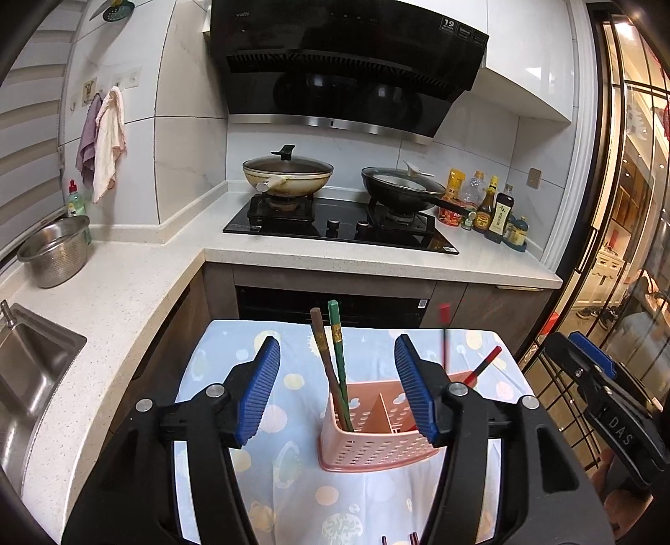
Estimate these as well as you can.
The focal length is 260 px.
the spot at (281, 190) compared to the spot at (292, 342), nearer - The spot at (292, 342)
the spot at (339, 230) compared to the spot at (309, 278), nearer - The spot at (309, 278)
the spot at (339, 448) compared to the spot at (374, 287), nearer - The spot at (339, 448)
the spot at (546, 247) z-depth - 85.2 centimetres
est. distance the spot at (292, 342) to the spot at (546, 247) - 111.1 centimetres
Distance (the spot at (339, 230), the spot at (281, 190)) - 22.5 centimetres
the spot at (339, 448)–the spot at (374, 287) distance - 53.1 centimetres
